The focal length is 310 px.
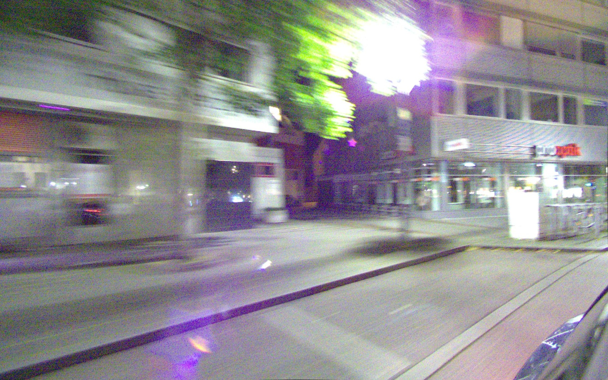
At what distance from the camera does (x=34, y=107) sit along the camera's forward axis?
22.6ft

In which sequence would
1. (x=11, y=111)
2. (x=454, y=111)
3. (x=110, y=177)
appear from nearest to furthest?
(x=11, y=111) → (x=110, y=177) → (x=454, y=111)

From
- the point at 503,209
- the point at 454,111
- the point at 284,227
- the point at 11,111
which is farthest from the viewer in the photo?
the point at 503,209

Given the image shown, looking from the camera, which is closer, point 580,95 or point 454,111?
point 454,111

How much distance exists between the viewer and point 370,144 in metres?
19.6

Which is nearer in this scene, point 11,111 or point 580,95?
point 11,111

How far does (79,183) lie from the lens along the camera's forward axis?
7.97 m

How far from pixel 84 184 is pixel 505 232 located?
12273mm

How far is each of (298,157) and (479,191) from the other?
25.4 m

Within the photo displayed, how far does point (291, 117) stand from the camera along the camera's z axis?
911 centimetres

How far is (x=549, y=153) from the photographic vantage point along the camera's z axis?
1669 centimetres

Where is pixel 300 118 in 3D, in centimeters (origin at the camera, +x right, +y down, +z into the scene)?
(3, -191, 916)

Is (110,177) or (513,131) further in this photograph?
(513,131)

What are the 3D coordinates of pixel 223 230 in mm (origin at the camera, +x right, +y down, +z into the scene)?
(-2515, 1405, 10357)

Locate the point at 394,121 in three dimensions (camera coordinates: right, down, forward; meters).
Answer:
(5.52, -3.63, 18.32)

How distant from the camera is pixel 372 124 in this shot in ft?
72.6

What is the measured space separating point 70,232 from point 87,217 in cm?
48

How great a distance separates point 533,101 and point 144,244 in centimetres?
2015

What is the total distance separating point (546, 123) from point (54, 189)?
21356 mm

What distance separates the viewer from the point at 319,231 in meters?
10.3

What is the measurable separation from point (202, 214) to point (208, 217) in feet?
0.70

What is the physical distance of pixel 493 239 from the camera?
27.0ft

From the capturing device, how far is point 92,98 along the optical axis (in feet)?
24.5
